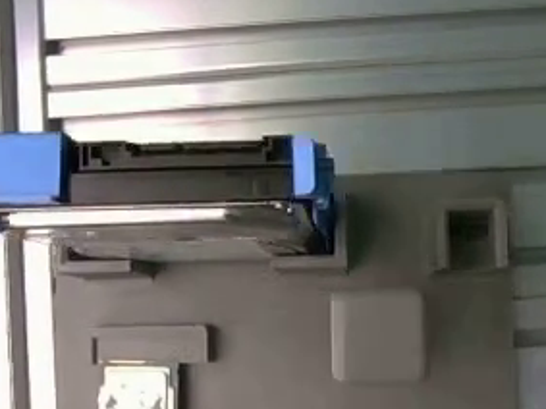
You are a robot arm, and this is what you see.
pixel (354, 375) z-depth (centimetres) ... 22
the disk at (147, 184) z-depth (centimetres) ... 22
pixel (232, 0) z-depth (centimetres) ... 39
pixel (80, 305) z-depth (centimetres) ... 37
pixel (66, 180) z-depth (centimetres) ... 23
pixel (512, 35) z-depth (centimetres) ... 38
